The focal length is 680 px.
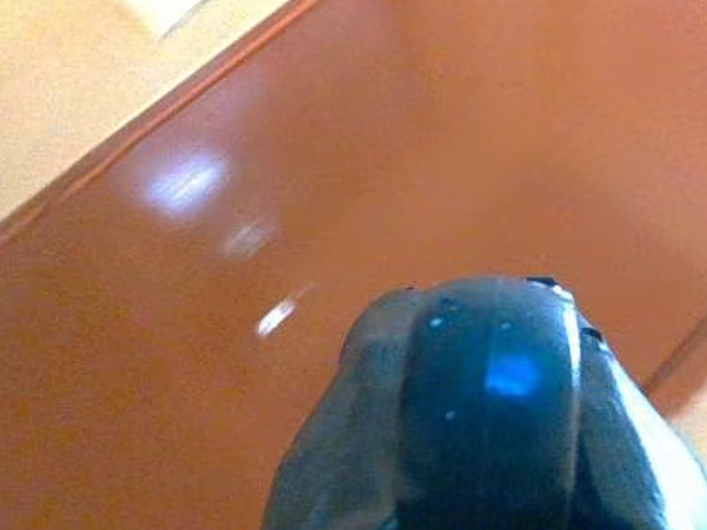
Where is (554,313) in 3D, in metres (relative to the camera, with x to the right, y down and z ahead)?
(0.020, 0.005, 0.065)

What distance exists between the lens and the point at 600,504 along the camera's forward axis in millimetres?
56

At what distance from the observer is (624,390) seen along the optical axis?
0.067m

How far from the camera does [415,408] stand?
0.201ft

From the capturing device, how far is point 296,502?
0.065 meters

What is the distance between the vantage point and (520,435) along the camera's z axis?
57 mm

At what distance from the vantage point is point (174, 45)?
0.977 meters

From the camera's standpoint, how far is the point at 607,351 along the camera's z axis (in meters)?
0.074

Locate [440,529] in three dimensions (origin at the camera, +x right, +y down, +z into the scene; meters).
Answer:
(0.008, 0.023, 0.058)

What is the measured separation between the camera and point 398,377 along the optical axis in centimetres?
7.0

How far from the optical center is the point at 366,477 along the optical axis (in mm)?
63
